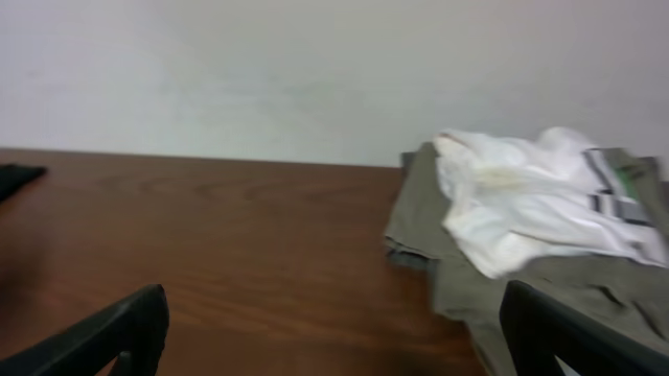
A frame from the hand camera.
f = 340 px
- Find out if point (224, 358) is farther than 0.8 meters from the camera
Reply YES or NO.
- NO.
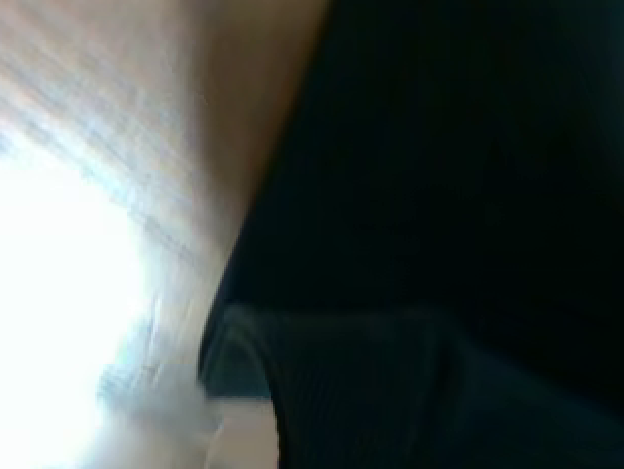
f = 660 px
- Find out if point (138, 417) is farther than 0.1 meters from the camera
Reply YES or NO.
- YES.
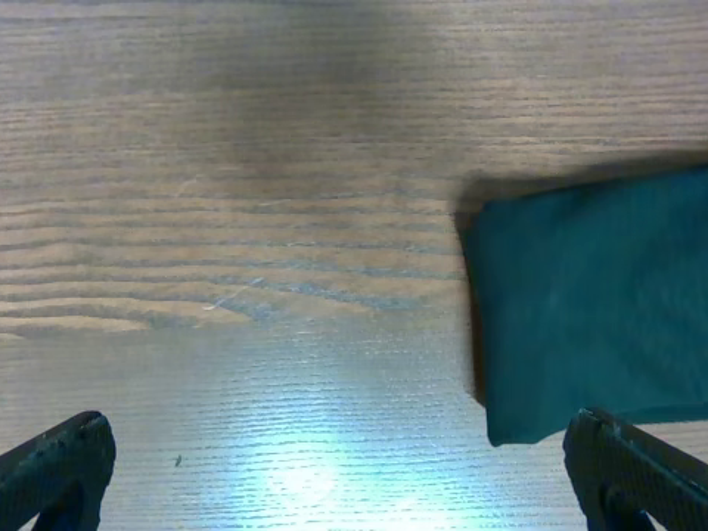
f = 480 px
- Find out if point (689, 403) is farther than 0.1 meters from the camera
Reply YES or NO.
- YES.
